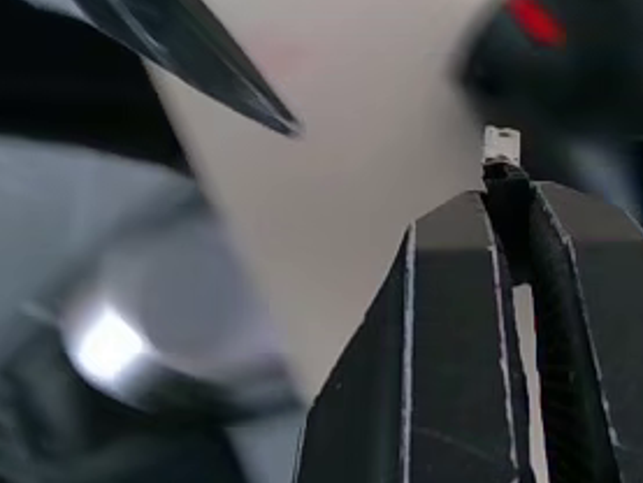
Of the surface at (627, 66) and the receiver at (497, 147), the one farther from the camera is the surface at (627, 66).
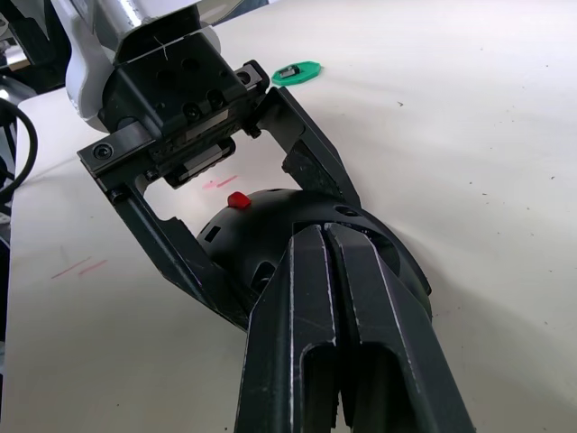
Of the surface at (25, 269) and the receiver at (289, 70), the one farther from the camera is the receiver at (289, 70).
